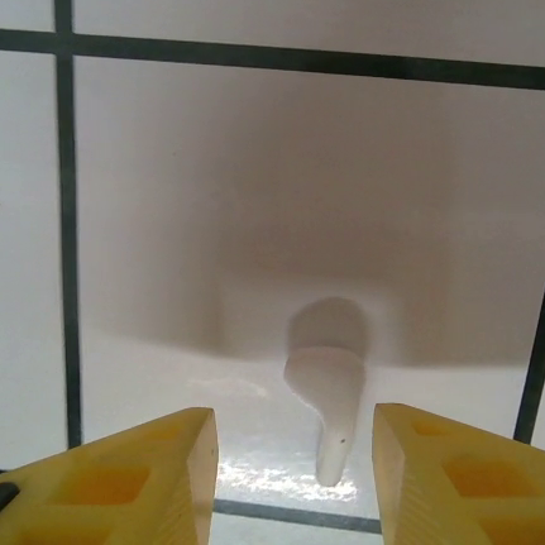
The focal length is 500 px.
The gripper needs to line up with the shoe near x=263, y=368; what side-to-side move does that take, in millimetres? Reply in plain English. I can't answer that: there isn't a shoe in the photo.
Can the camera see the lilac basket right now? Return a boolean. False
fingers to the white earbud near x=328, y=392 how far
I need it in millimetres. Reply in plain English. Measured at the fingertips, my distance to the white earbud near x=328, y=392 is 17 millimetres.
